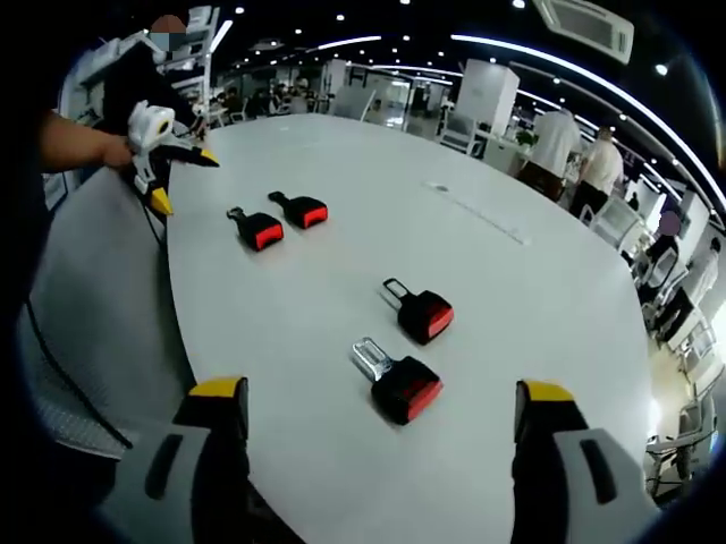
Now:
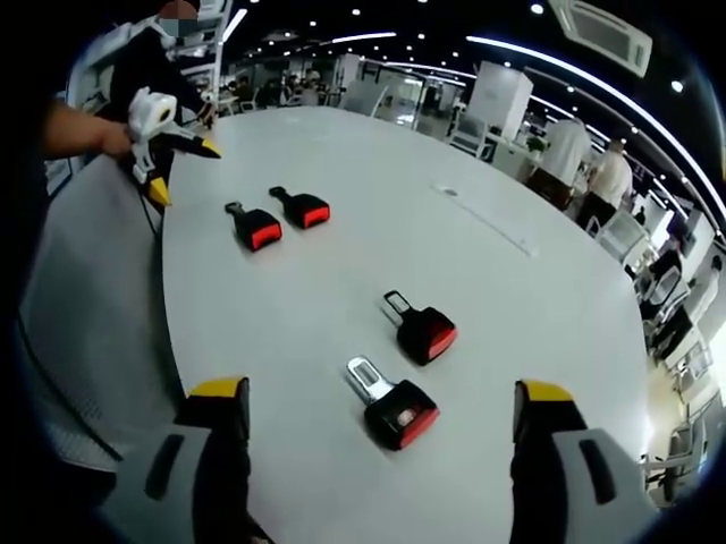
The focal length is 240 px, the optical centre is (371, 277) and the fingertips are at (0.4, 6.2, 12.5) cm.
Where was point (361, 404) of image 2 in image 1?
[367, 381]
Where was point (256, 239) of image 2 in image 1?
[260, 240]
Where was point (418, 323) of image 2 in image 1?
[416, 306]
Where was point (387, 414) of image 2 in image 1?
[393, 388]
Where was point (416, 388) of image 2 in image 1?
[419, 363]
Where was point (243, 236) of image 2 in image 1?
[246, 238]
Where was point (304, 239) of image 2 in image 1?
[305, 238]
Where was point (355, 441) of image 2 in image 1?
[361, 416]
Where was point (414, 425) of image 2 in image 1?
[419, 397]
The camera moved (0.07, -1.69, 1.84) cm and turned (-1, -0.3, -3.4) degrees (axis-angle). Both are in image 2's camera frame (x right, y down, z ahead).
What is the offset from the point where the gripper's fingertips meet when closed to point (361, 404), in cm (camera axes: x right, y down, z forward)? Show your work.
In image 1: (367, 381)
Lens distortion: too large to triangulate
Depth ≈ 18.5 cm
Right of the camera ≈ -0.9 cm
Down from the camera ≈ 10.8 cm
From the fingertips = (right, down, depth) - fingertips = (-0.9, 10.8, 18.5) - (0.4, 6.2, 12.5) = (-1.3, 4.6, 6.0) cm
Between the fingers? no
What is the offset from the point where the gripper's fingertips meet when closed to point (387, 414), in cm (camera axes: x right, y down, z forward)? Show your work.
In image 1: (393, 388)
Lens distortion: too large to triangulate
Depth ≈ 15.7 cm
Right of the camera ≈ 1.2 cm
Down from the camera ≈ 10.1 cm
From the fingertips = (right, down, depth) - fingertips = (1.2, 10.1, 15.7) - (0.4, 6.2, 12.5) = (0.8, 3.9, 3.2) cm
Between the fingers? no
